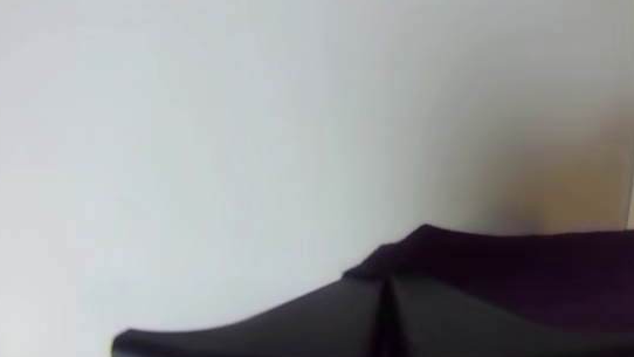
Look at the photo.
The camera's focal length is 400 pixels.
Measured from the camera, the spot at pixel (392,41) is 27.2 inches away.
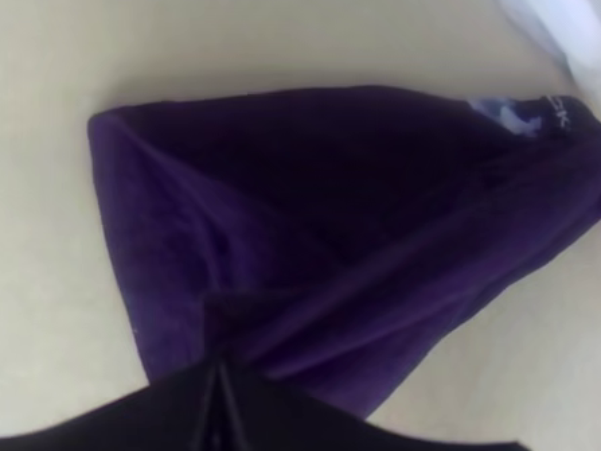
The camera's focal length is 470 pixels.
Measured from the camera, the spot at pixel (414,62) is 14.7 inches away.
